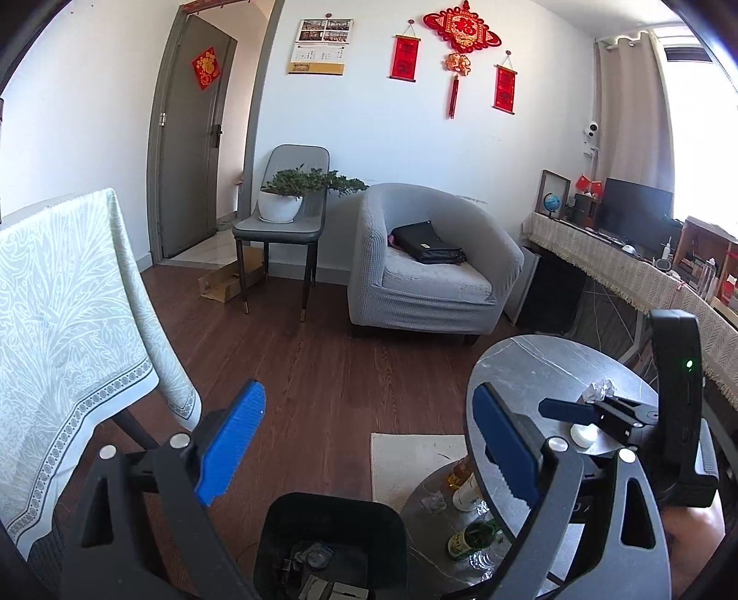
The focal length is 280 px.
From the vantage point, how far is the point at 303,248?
65.44 inches

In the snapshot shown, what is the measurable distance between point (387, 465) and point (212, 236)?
2.479 meters

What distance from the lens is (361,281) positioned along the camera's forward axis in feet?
3.581

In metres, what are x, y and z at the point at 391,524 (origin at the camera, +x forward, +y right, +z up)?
(0.372, 0.041, -0.367)

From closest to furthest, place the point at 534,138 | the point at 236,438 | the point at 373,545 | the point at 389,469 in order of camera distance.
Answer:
the point at 236,438, the point at 373,545, the point at 389,469, the point at 534,138

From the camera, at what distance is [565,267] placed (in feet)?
4.591

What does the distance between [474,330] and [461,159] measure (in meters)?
0.975

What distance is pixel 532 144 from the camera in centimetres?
133.4

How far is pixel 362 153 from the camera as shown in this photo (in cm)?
141.3

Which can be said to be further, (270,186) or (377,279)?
(270,186)

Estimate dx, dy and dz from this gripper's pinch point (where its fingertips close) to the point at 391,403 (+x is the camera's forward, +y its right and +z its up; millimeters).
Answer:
(832, 89, -309)

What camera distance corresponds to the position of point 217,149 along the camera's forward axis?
2.051 m

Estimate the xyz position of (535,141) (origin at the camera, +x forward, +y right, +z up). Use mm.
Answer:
(1319, 1052, 1029)

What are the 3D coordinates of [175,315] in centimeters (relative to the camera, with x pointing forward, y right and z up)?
(120.7, -97.6, -5.1)

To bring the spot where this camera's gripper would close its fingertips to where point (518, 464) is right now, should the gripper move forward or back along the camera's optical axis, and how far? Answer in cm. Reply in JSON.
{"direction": "back", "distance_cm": 6.2}

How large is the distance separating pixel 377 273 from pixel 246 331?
0.644 meters

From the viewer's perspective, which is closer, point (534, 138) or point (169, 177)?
point (534, 138)

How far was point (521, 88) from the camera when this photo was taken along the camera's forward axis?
1158 mm

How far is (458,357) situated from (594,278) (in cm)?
77.2

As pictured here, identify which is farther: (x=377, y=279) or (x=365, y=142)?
(x=365, y=142)

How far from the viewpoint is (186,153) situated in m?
1.674

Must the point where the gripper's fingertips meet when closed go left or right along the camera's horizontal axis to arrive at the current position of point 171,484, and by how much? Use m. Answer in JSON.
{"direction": "left", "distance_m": 0.050}

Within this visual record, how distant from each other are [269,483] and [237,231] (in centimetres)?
100.4

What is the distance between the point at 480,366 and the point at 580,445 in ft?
0.596

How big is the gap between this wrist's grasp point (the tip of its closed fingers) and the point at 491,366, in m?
0.297

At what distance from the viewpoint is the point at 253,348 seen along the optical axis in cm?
111.0

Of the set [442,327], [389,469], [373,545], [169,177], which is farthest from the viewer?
[169,177]
